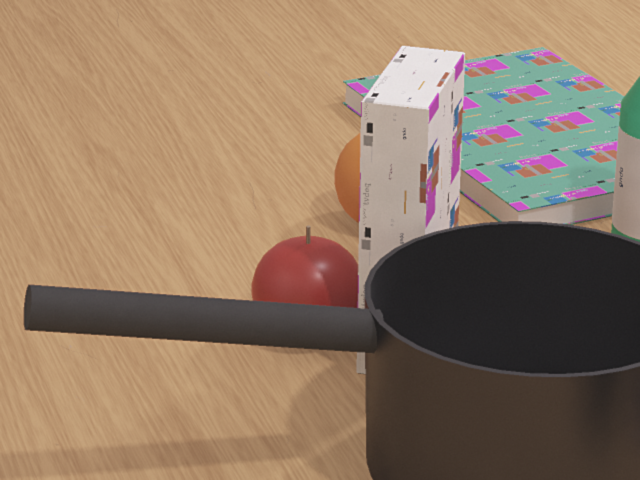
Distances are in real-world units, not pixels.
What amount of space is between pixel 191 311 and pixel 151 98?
0.557 m

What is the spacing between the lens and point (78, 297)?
0.989 metres

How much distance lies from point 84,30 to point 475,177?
1.410 feet

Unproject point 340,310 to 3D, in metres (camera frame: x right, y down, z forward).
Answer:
(0.010, 0.034, 1.029)

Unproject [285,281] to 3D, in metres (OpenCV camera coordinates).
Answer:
(-0.019, 0.023, 1.171)

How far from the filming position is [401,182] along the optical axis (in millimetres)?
1116

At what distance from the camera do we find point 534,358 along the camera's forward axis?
45.58 inches

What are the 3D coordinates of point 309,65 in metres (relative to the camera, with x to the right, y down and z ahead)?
(-0.008, -0.132, 1.603)

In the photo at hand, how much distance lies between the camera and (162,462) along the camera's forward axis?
1.087m

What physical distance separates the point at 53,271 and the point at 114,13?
46.7 cm

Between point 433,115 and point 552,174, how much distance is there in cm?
28.7

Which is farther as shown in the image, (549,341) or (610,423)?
(549,341)

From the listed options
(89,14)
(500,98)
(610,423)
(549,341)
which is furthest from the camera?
(89,14)

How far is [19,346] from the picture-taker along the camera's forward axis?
47.16 inches

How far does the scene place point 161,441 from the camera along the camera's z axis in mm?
1105

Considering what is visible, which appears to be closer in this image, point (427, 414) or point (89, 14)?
point (427, 414)

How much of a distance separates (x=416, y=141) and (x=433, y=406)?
16.3cm

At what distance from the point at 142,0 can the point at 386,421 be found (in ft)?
2.533

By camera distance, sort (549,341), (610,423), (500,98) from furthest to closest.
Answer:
(500,98) → (549,341) → (610,423)

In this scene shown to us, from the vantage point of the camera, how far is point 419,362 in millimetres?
1001

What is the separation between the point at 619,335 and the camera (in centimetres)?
113.0

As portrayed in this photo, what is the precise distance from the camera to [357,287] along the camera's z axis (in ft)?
3.885

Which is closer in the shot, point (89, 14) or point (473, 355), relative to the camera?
point (473, 355)
